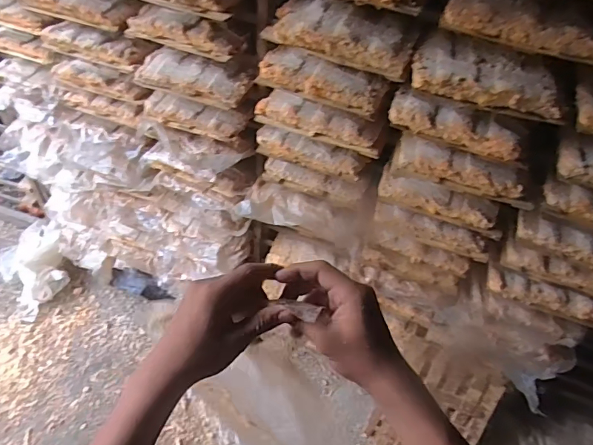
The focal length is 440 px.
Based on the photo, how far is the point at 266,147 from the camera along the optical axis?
35.45 inches

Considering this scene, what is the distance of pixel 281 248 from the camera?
1214 millimetres

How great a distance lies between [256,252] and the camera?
1271 mm

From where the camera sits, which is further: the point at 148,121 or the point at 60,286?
the point at 60,286

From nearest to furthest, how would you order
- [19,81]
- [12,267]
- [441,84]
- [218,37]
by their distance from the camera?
[441,84], [218,37], [19,81], [12,267]

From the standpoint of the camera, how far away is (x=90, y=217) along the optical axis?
1.399 metres

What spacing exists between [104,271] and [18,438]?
54.3cm

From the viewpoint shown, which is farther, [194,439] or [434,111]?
[194,439]

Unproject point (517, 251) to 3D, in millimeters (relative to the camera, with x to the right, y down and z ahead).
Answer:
(428, 55, 876)

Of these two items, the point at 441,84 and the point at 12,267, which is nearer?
the point at 441,84

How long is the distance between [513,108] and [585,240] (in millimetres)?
313

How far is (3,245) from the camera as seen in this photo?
5.682 ft

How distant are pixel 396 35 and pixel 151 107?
1.716 feet

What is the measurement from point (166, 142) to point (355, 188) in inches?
16.71

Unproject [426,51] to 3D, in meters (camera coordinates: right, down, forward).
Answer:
(0.212, -0.279, 0.720)

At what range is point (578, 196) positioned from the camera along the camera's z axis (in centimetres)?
76.4

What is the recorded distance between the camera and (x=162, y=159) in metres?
1.026

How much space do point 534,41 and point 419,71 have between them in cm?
15.3

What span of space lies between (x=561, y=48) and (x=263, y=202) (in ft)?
1.988

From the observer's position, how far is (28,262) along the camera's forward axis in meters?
1.530

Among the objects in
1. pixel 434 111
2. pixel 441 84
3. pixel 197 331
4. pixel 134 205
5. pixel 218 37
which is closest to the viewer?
pixel 197 331

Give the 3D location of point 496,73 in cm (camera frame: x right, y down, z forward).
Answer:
(30.6, -23.0, 68.3)

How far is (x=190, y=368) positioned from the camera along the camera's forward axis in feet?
1.210
